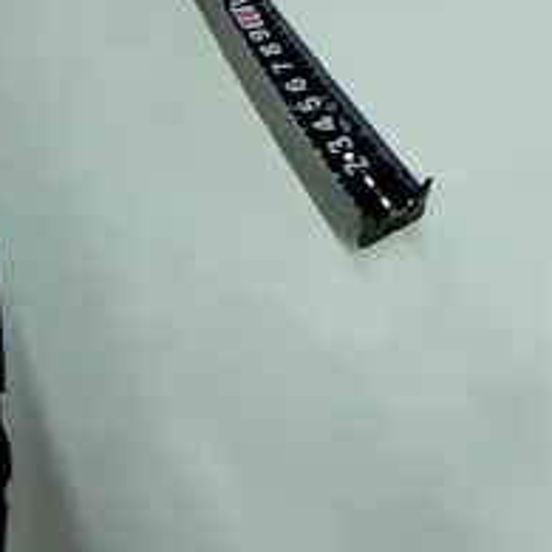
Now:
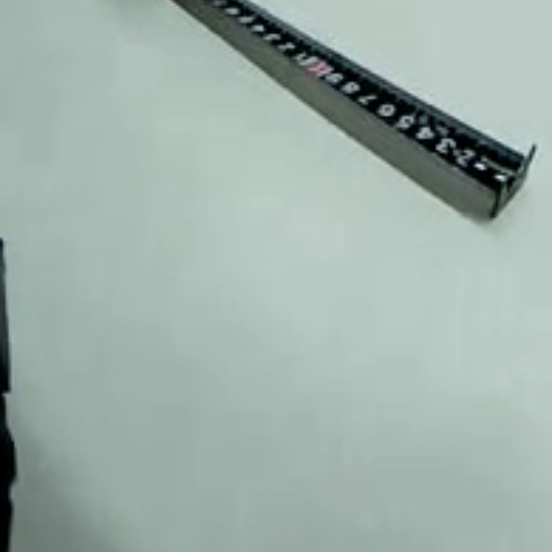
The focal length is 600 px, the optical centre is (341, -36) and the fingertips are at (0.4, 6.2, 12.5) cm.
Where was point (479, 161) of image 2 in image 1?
[370, 176]
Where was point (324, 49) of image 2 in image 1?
out of view
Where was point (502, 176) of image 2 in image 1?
[389, 202]
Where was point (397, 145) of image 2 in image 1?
[290, 132]
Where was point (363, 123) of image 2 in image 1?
[264, 95]
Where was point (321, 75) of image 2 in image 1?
[247, 28]
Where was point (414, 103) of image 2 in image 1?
[329, 85]
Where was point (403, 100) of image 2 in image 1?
[318, 78]
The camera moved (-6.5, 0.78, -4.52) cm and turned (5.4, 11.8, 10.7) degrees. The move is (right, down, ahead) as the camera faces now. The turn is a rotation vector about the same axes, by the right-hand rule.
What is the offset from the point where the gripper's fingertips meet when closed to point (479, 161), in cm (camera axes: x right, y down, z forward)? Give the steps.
Match in image 1: (370, 176)
Lens distortion: significant, but it mostly cancels in the depth
Without the rotation = (370, 176) rotated by (-5.4, -11.8, -10.7) degrees = (291, 245)
Shift in x = 291 - 479 = -188 px
Pixels from centre = 291 - 341 = -50 px
Depth = (focal length · move right - pixels from centre · move ahead) / shift = (600 · (-6.5) - (-50) · (-4.52)) / (-188) = (-3900 - 226) / (-188) = -4126 / (-188) = 21.9 cm
Right of the camera ≈ 5.4 cm
Down from the camera ≈ 7.7 cm
Offset = (right, down, depth) - fingertips = (5.4, 7.7, 21.9) - (0.4, 6.2, 12.5) = (5.0, 1.5, 9.4) cm
Would closing now pinch that exact spot? no
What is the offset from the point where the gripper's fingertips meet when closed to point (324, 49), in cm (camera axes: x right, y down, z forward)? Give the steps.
Match in image 1: out of view, so can't triangulate
Estimated depth ≈ 27.3 cm
Right of the camera = (x - centre x) · depth / focal length = (324 - 341) · 27.3 / 600 = -0.8 cm
Down from the camera = (y - centre y) · depth / focal length = (49 - (-36)) · 27.3 / 600 = 3.9 cm
Offset = (right, down, depth) - fingertips = (-0.8, 3.9, 27.3) - (0.4, 6.2, 12.5) = (-1.2, -2.3, 14.8) cm
Would closing now pinch that exact spot? no
